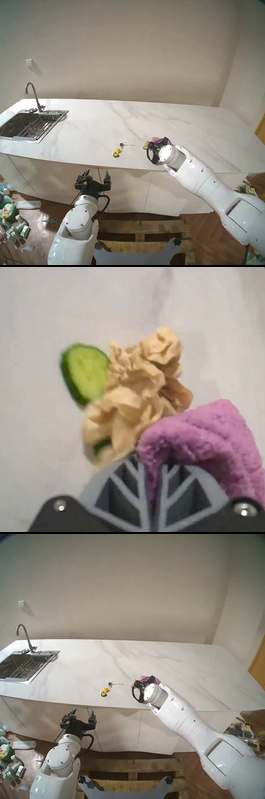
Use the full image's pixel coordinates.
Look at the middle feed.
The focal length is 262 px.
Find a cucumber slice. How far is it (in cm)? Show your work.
Location: (85, 372)
Edge pixels: (72, 344), (99, 396)
Span in the image = sqrt((99 - 72)**2 + (396 - 344)**2) = 59 px
Real span ~ 2.7 cm
Distance from the camera = focal length * real span / span in the image = 262 * 2.7 / 59 = 12.0 cm
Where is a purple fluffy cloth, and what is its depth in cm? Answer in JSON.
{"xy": [209, 439], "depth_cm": 10.4}
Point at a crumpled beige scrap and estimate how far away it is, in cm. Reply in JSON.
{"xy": [139, 391], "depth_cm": 11.7}
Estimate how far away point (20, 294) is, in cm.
11.1
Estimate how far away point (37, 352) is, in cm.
10.7
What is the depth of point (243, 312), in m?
0.35
